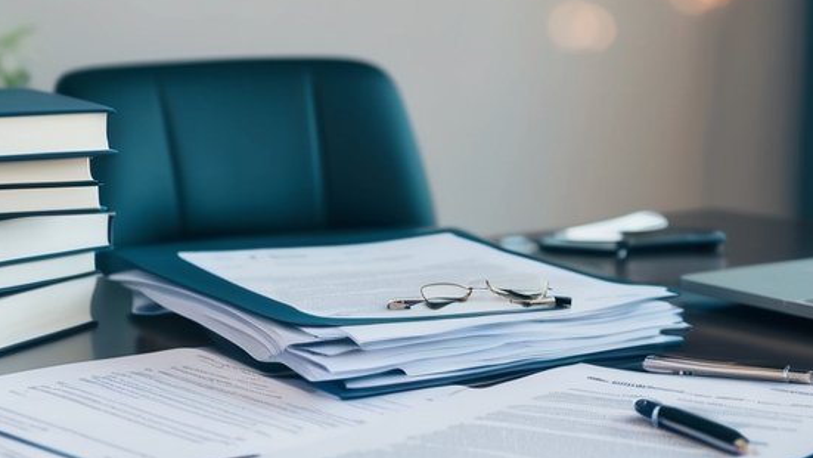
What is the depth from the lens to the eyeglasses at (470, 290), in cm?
118.6
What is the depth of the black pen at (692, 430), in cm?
90.5
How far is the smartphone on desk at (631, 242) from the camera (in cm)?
162.1
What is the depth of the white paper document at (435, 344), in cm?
111.7
